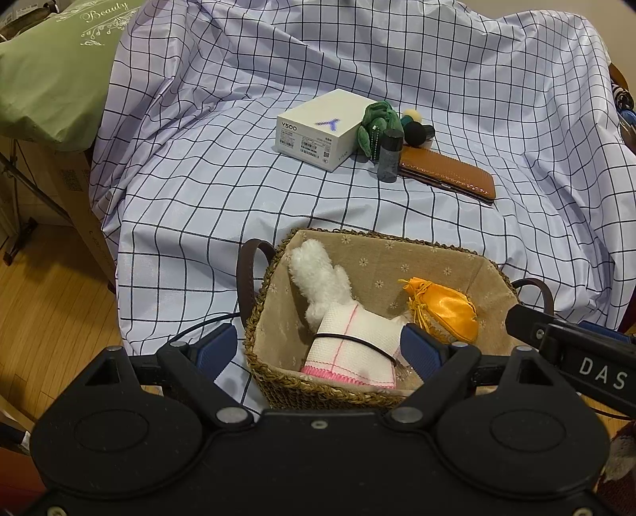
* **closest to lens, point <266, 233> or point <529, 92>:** Point <266, 233>.
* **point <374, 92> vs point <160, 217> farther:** Point <374, 92>.
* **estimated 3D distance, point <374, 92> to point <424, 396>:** 605mm.
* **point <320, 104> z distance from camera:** 400mm.
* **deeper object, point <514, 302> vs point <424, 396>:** Point <514, 302>.
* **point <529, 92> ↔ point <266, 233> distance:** 618mm.
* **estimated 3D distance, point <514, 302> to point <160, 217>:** 396mm.
